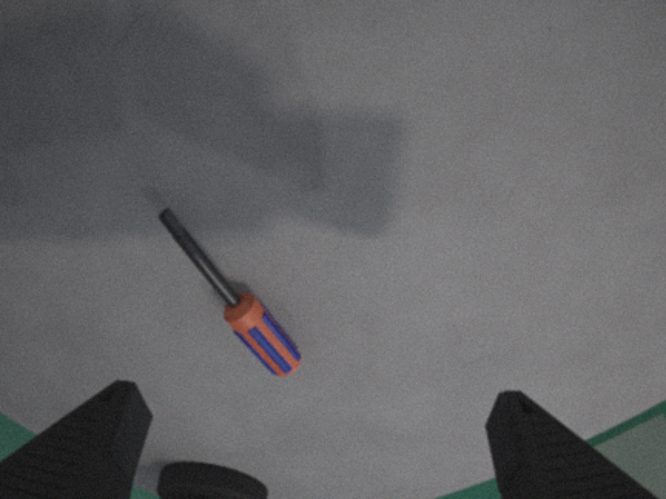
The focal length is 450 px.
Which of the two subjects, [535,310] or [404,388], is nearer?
[535,310]

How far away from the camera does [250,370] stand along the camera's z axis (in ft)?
0.710

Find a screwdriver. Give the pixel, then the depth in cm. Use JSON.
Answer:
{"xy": [241, 308], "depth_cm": 17.1}

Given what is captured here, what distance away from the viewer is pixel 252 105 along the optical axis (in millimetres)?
134

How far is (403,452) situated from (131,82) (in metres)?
0.260

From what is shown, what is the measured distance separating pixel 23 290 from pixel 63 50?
0.128 m

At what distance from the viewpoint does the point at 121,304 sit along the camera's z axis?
0.191m

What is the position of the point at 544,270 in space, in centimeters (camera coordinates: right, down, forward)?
(8.8, 0.8, 17.1)

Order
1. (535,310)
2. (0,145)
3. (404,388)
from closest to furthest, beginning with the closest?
(0,145), (535,310), (404,388)

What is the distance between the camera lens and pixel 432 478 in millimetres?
298

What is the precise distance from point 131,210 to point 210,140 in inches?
1.78

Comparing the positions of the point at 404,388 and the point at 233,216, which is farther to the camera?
the point at 404,388

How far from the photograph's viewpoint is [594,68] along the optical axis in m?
0.119

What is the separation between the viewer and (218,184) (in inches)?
5.98

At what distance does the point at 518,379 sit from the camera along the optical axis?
21.9 cm

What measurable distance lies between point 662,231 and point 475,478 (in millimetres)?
239

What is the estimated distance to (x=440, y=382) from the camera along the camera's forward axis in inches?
8.65

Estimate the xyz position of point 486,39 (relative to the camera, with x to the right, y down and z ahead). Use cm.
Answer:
(4.5, -6.4, 11.8)
